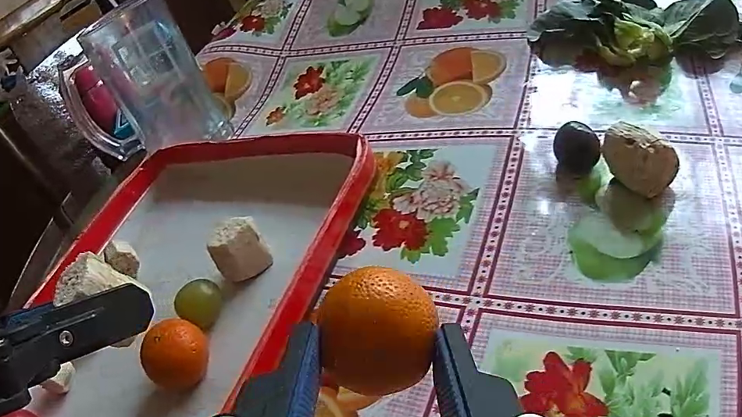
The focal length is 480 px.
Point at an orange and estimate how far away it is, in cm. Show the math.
Pixel: (376, 321)
Opposite edges: (378, 267), (378, 395)
Apparent size = 395 − 267 = 128 px
Physical size ≈ 3.4 cm
Distance from the camera = focal length × physical size / apparent size = 480 × 3.4 / 128 = 12.8 cm
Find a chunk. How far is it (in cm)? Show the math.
Pixel: (237, 247)
Opposite edges: (222, 221), (252, 276)
Apparent size = √((252 − 222)² + (276 − 221)²) = 63 px
Physical size ≈ 3.5 cm
Distance from the camera = focal length × physical size / apparent size = 480 × 3.5 / 63 = 26.7 cm
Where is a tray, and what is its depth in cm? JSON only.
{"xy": [302, 183], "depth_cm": 30.7}
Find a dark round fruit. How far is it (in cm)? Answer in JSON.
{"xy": [576, 144], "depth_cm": 23.5}
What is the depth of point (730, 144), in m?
0.217
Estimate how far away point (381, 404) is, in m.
0.187
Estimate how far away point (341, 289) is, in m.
0.124
